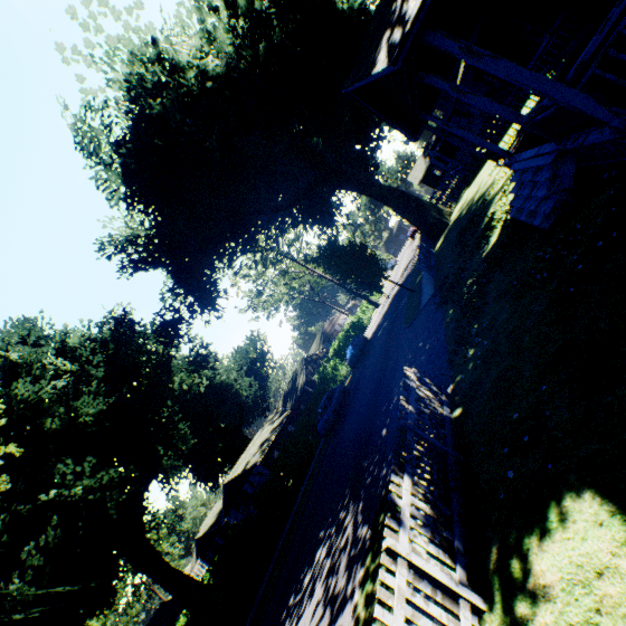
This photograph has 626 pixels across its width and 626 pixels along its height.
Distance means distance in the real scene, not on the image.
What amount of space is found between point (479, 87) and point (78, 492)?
4415 cm

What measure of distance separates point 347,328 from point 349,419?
32965mm

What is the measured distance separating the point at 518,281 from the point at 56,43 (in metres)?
30.7

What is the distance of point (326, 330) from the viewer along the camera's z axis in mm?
69167

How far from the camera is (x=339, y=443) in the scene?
66.0ft

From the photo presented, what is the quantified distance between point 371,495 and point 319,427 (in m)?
15.5

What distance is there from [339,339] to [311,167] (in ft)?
108

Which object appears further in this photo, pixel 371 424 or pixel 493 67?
pixel 371 424

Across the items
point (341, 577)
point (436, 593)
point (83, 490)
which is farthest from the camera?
point (83, 490)

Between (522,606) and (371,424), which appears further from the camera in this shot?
(371,424)

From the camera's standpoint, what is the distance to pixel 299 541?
15.8 meters

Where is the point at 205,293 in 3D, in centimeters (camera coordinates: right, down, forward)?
(-943, -167, 3080)

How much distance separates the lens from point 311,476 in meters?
22.3

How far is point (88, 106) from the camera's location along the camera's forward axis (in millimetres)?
26037

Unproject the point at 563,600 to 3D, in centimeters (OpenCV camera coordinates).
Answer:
(235, 271, 350)

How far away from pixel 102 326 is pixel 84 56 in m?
20.1

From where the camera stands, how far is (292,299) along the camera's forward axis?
68551 millimetres

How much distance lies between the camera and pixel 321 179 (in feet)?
102

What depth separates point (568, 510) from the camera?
401cm

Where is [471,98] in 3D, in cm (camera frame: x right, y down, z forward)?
(346, -469, 796)

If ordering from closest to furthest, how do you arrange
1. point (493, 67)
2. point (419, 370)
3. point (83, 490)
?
1. point (493, 67)
2. point (419, 370)
3. point (83, 490)

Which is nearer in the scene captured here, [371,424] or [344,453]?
[371,424]

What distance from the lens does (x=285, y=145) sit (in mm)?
25909
